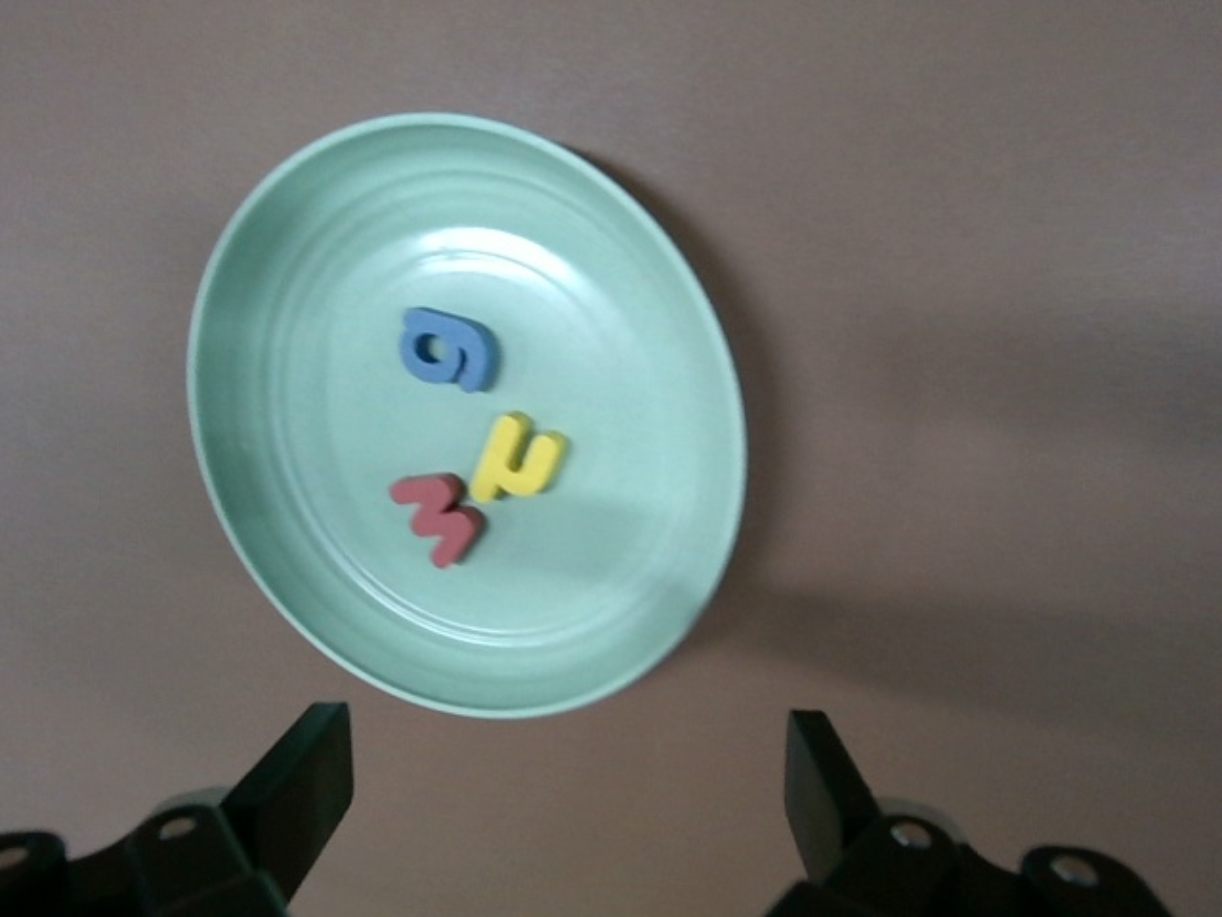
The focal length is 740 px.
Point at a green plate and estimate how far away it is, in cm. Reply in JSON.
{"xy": [455, 214], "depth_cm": 24.0}
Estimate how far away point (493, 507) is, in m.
0.265
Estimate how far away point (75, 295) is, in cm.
30.1
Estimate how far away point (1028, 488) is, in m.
0.217
